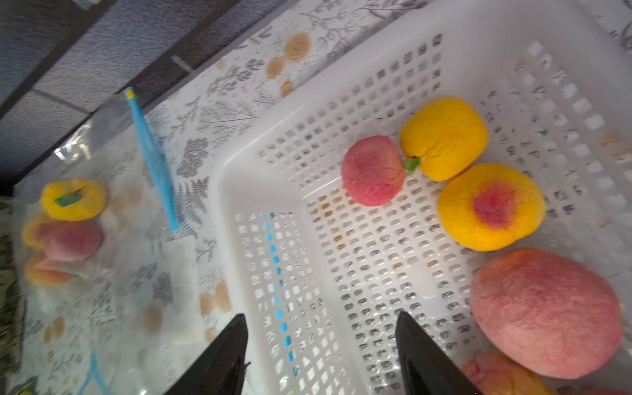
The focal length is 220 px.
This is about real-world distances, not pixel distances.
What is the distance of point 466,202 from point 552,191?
0.065m

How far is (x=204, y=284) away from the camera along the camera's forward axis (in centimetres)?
31.3

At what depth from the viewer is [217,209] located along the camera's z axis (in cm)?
18.5

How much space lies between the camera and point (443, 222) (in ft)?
0.610

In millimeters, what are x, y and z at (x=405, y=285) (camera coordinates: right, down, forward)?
(89, 83, 228)

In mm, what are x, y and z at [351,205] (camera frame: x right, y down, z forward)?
(37, 7, 254)

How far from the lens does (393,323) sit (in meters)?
0.224

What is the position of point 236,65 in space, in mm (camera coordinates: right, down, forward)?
(-128, -192, 342)

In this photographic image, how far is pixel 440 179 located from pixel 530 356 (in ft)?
0.414

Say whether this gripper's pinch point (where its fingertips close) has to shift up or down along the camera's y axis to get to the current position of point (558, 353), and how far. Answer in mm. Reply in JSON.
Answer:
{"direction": "down", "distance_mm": 36}

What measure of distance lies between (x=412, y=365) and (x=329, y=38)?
0.331 m

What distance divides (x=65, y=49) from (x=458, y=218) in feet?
1.845

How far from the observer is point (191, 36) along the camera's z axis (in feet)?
1.213

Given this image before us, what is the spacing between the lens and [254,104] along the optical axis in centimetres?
32.1

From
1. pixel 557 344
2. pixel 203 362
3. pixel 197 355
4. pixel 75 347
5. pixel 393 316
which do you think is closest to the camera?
pixel 203 362

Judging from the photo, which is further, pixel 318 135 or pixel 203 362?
pixel 318 135

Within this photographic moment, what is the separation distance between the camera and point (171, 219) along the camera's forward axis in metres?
0.340

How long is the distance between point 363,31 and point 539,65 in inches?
7.81

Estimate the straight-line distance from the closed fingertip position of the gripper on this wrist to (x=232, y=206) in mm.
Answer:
128

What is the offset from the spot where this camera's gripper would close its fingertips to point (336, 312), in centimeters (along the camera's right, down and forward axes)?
(1.9, 6.6, 15.0)

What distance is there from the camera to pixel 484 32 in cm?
16.0

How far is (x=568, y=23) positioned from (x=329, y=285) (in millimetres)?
256

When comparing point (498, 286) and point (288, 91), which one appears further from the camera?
point (288, 91)

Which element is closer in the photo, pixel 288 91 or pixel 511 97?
pixel 511 97

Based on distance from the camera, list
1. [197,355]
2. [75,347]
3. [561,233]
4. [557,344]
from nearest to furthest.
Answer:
[557,344], [561,233], [197,355], [75,347]

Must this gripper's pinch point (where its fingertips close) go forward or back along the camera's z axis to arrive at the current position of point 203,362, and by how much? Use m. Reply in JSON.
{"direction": "back", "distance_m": 0.027}

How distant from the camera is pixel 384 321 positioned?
228 mm
